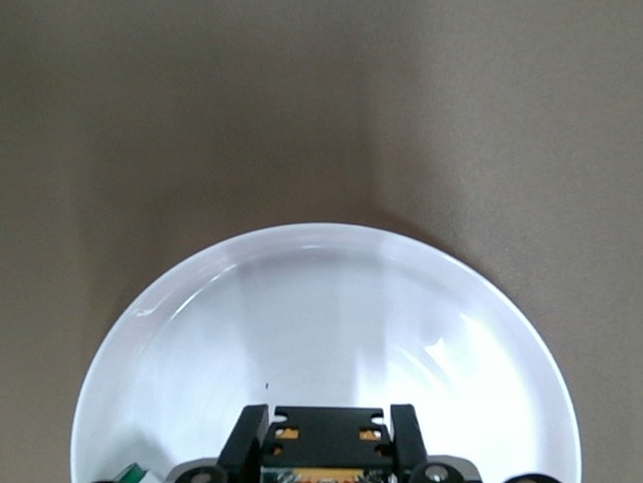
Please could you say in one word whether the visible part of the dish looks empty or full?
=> Empty
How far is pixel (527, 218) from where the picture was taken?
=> 18.7 cm.
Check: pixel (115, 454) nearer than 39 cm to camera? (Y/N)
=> Y.
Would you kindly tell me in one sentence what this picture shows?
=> The picture shows a shiny white round dish on a plain brownish-grey surface, with part of a black gripper at the bottom edge.
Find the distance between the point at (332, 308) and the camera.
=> 19.2 cm.
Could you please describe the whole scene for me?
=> A round, glossy white dish sits on a plain brownish-grey surface, with light reflecting off its right side. A black gripper with some orange-yellow parts reaches in from the bottom edge of the photo, and a soft shadow falls on the surface beyond the dish.
